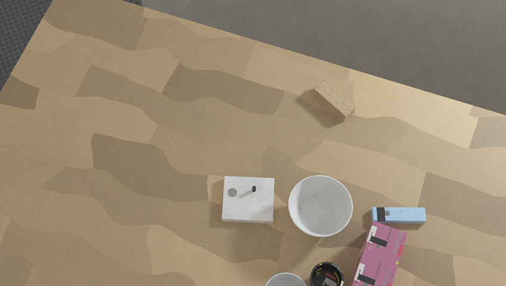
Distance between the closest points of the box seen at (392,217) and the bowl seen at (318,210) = 4.5 centimeters
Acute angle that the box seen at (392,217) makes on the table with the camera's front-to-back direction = 89°
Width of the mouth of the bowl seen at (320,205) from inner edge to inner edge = 8.9 centimeters
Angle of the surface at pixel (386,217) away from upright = 89°
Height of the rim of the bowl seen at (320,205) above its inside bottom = 4.3 centimeters
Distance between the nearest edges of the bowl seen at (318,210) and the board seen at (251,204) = 3.1 centimeters
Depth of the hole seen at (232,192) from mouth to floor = 0.8 centimeters
